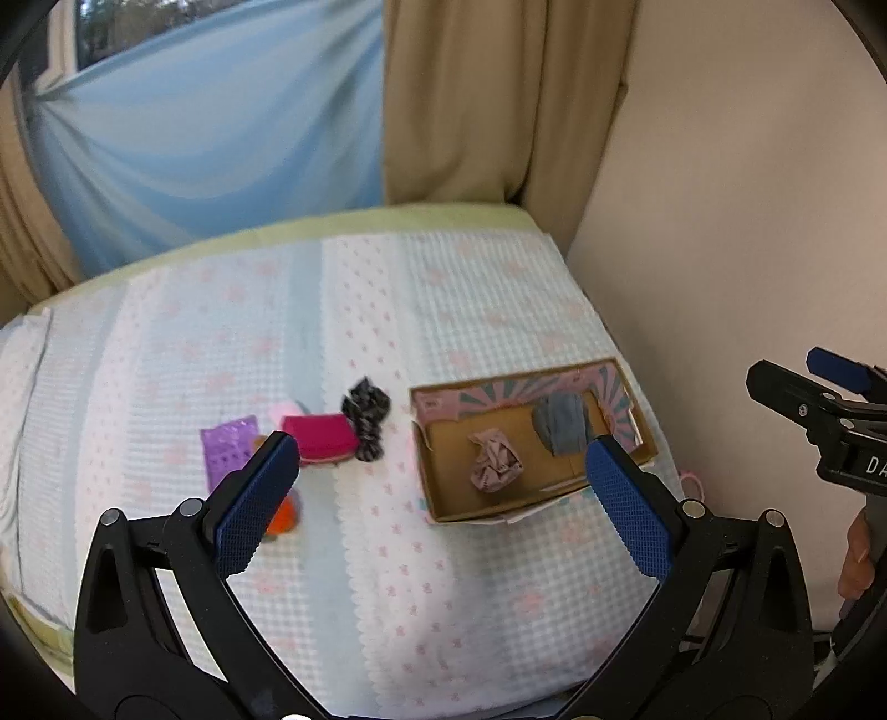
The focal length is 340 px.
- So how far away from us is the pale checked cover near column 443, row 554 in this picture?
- 37.1cm
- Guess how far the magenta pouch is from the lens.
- 39.8cm
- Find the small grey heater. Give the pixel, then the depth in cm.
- No small grey heater in view, so I can't say.
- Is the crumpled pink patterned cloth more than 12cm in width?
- no
